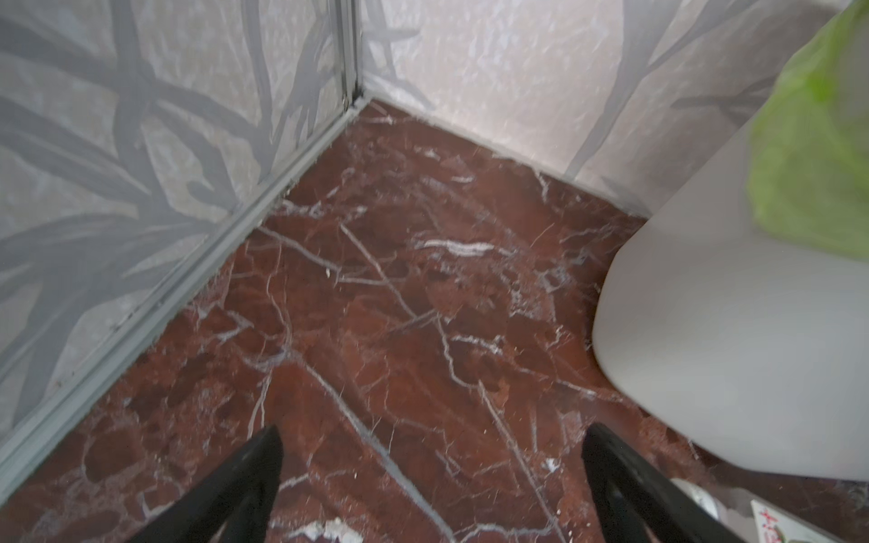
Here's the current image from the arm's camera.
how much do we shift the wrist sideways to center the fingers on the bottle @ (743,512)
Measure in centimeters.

Right by 25.1 centimeters

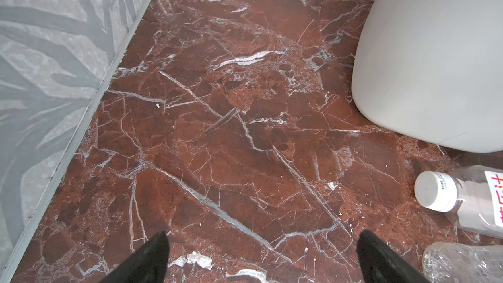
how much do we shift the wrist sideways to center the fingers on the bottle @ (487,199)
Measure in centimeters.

Right by 22.8 centimeters

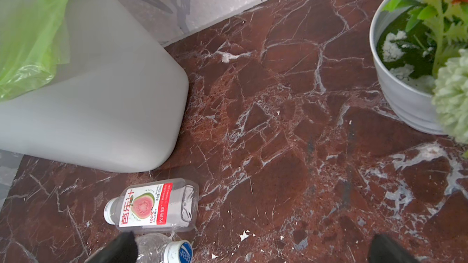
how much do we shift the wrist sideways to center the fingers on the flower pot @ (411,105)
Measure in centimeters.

Right by 14.0 centimeters

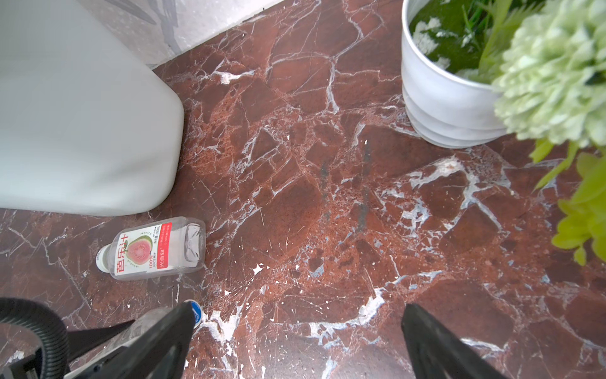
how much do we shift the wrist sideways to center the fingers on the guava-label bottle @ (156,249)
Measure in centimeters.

Left by 16.6 centimeters

